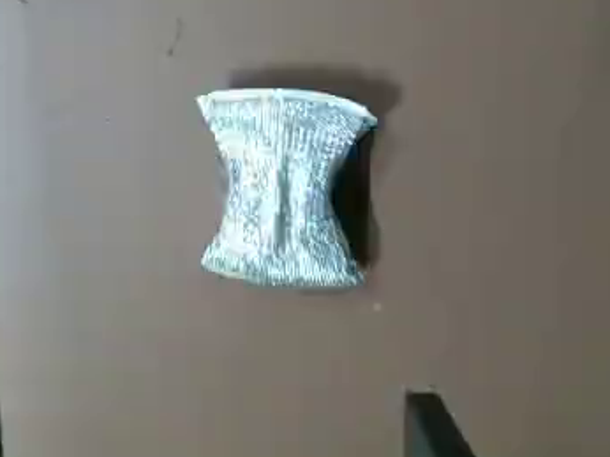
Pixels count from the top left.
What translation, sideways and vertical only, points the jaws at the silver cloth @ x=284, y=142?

right by 2.8 cm, then up by 4.1 cm

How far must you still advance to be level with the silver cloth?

roughly 20.8 cm

